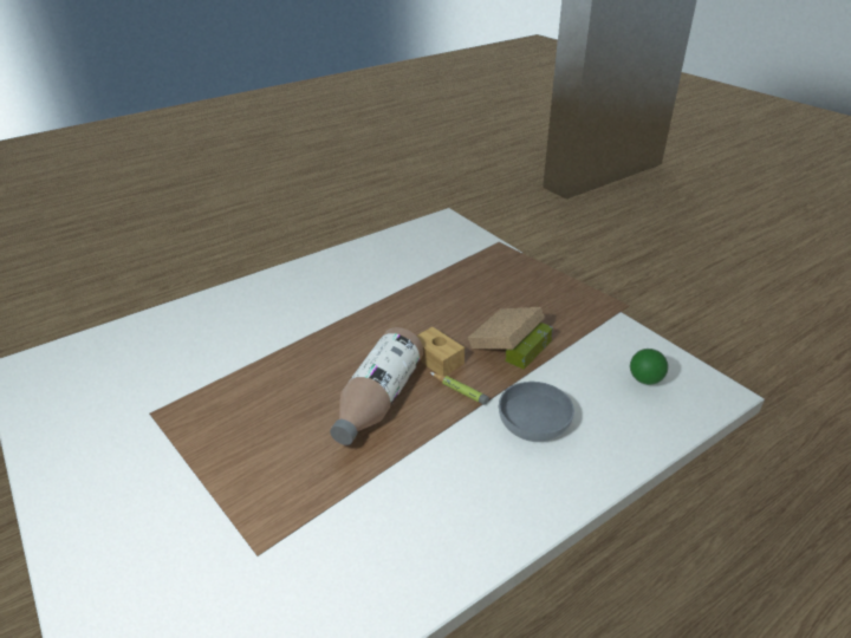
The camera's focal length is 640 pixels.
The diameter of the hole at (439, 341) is 21 millimetres.
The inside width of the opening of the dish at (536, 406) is 91 millimetres.
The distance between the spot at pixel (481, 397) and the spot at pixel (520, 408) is 53 millimetres.
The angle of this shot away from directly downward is 54°.
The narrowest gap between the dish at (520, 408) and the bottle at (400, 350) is 124 millimetres.
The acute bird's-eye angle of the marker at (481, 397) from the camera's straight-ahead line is 51°.
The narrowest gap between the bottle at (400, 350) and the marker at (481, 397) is 22 millimetres.
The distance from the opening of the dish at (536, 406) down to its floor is 17 millimetres.
